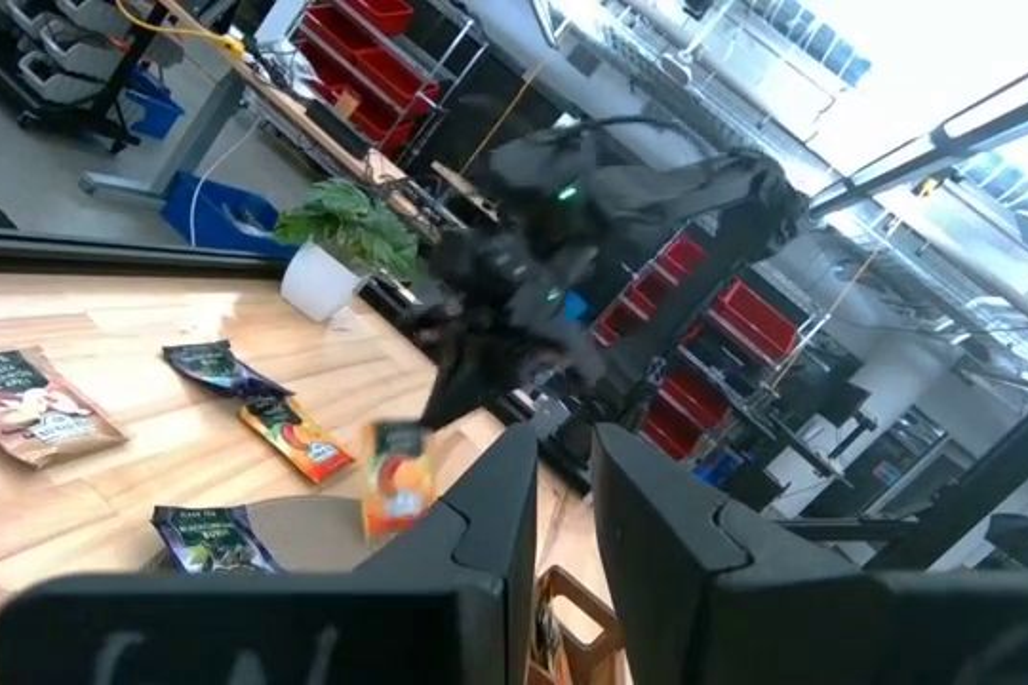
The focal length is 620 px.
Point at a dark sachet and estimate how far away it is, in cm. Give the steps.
Pixel: (206, 362)
Endpoints: (181, 344), (276, 395)
Size in pixels = sqrt((276 - 181)**2 + (395 - 344)**2) = 108 px
Physical size ~ 7.4 cm
Distance = focal length * physical size / size in pixels = 620 * 7.4 / 108 = 42.5 cm
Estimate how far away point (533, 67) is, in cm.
472.2
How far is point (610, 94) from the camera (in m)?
4.65
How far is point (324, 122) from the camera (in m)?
2.25
